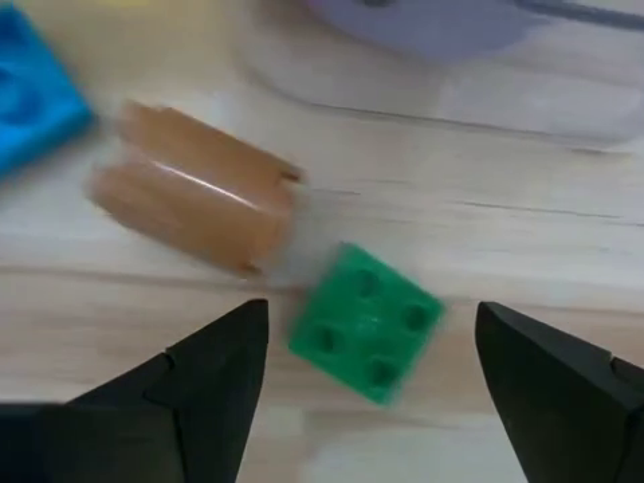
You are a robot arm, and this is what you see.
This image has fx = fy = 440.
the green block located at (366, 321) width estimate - 1.2 inches
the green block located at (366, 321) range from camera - 4.1 inches
